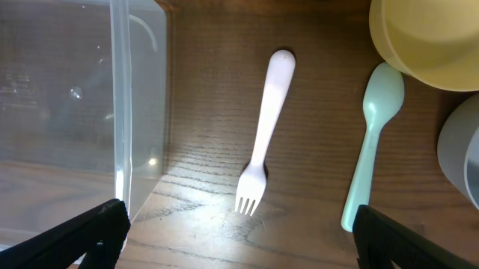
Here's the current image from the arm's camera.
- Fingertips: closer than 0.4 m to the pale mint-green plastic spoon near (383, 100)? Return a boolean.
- true
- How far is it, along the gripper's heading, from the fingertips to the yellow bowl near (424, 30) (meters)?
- 0.143 m
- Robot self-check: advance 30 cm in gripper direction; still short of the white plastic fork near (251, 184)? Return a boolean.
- false
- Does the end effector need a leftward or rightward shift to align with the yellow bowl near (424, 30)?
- right
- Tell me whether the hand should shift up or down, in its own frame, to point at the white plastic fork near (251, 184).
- down
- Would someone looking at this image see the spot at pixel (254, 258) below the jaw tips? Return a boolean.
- true
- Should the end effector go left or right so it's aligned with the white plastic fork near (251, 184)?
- right
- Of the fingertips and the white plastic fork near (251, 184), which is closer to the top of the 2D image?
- the white plastic fork near (251, 184)
